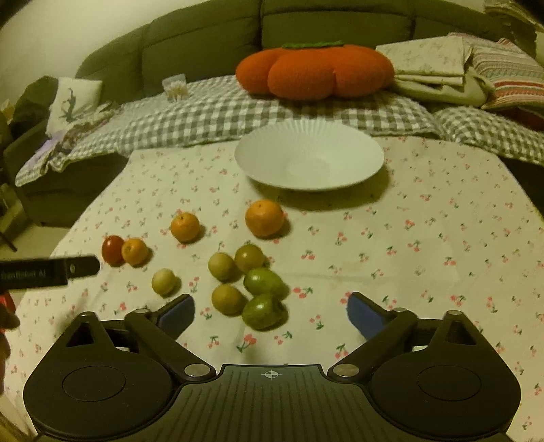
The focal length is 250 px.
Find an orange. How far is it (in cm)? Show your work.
Position in the image: (265, 218)
Opposite edges: (247, 226), (282, 209)
Span in pixels = √((282 − 247)² + (226 − 209)²) = 39 px
Real span ≈ 4.0 cm
Depth = focal length × real span ÷ span in pixels = 250 × 4.0 ÷ 39 = 25.6 cm
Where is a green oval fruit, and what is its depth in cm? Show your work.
Position in the image: (263, 312)
Opposite edges: (251, 299), (273, 325)
Span in pixels = √((273 − 251)² + (325 − 299)²) = 34 px
Real span ≈ 2.7 cm
Depth = focal length × real span ÷ span in pixels = 250 × 2.7 ÷ 34 = 19.9 cm
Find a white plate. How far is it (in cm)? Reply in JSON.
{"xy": [291, 154], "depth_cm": 38.2}
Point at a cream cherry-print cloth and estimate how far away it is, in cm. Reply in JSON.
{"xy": [441, 232], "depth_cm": 24.3}
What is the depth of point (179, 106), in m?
0.523
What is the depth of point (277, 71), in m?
0.398
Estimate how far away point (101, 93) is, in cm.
89.5
